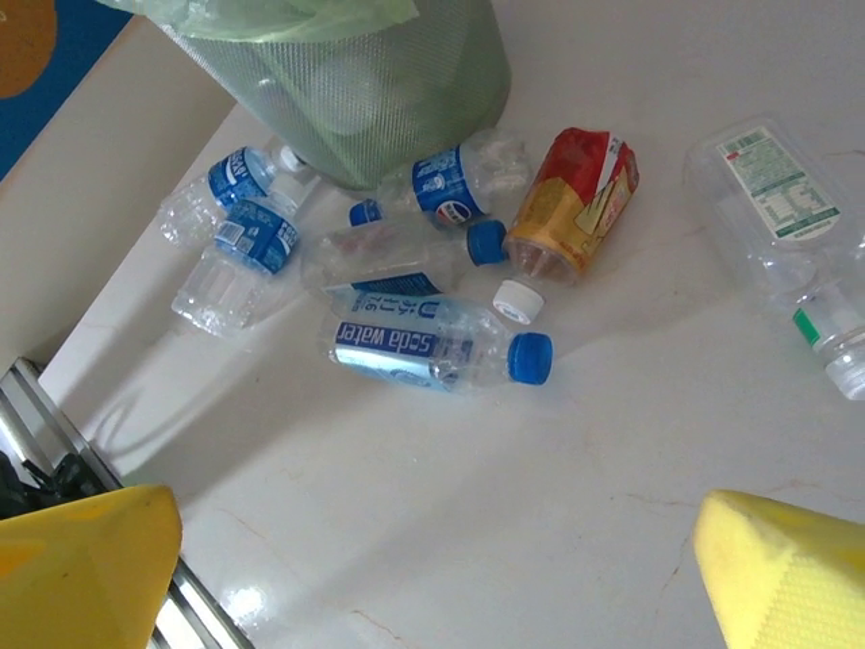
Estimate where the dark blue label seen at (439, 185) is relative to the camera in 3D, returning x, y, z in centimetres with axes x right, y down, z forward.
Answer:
[0.7, -10.3, 39.4]
